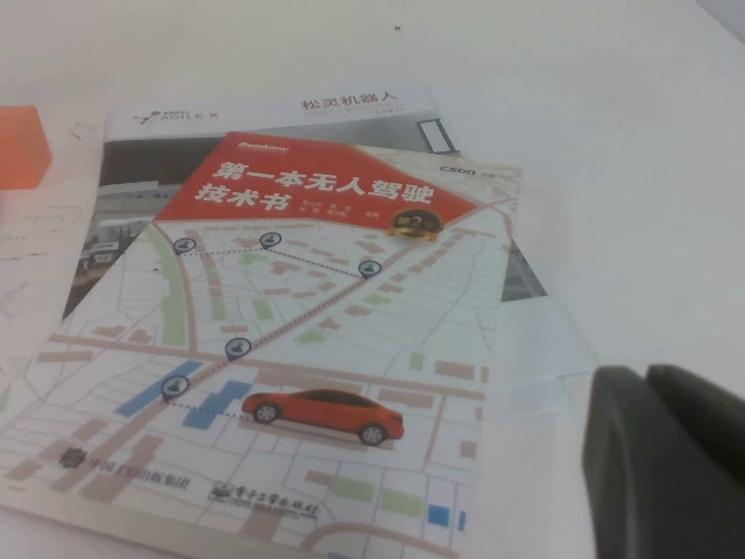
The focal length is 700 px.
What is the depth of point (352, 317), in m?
0.298
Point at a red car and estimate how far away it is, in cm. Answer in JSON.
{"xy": [340, 410], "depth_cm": 26.0}
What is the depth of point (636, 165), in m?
0.417
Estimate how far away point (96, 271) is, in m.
0.347
